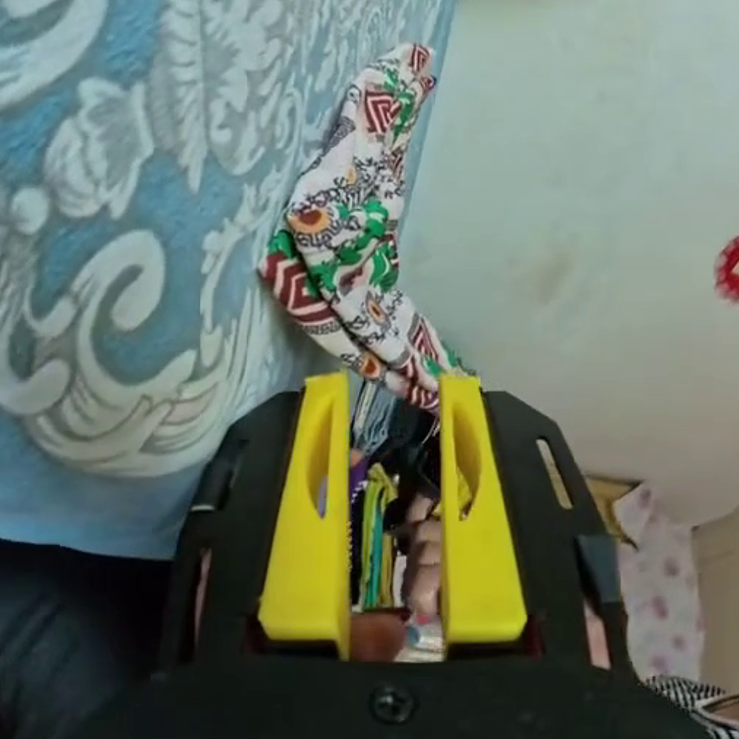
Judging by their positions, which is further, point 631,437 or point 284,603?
point 631,437

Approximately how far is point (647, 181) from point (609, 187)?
114 millimetres

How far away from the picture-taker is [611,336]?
4.522ft

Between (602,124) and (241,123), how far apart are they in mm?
1109

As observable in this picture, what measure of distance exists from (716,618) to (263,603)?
11.541 feet

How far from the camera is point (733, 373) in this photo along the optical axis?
1.33 m

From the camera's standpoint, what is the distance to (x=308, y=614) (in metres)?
0.06

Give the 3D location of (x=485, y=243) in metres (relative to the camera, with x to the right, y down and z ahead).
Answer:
(0.356, -0.396, 1.215)

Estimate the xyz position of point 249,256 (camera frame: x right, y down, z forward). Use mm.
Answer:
(-42, -39, 137)

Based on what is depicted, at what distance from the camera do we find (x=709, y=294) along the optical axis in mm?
1113

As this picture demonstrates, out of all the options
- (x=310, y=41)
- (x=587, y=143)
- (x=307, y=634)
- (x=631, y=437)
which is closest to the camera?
(x=307, y=634)

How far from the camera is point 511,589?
63 mm

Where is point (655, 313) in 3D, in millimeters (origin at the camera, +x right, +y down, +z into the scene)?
(1012, -215, 1243)

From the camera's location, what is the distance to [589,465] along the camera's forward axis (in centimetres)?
208.4

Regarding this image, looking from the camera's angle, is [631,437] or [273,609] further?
[631,437]

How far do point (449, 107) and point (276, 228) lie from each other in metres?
0.98

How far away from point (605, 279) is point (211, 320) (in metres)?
1.39

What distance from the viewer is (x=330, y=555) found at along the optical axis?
0.07 meters

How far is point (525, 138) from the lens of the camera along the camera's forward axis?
3.037ft

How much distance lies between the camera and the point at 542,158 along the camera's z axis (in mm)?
957

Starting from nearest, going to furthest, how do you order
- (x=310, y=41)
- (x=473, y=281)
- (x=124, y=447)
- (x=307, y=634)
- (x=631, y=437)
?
(x=307, y=634) → (x=124, y=447) → (x=310, y=41) → (x=473, y=281) → (x=631, y=437)

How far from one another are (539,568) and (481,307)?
4.692 ft

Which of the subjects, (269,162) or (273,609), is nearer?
(273,609)
